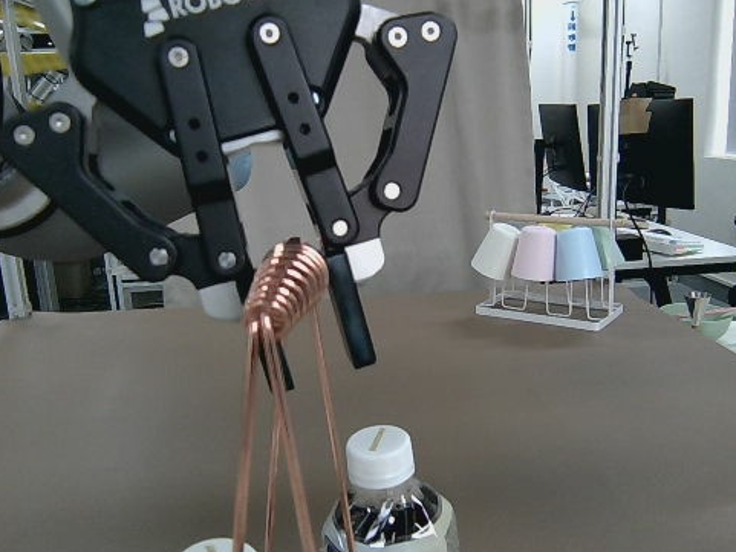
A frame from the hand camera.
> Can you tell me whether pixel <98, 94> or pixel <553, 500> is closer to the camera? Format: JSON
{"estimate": "pixel <98, 94>"}
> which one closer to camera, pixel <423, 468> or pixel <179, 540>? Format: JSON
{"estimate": "pixel <179, 540>"}
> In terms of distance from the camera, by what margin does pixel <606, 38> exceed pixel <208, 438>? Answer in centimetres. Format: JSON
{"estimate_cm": 52.3}
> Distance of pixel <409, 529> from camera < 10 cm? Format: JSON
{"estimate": false}
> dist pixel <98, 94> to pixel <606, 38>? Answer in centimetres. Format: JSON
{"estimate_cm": 132.6}
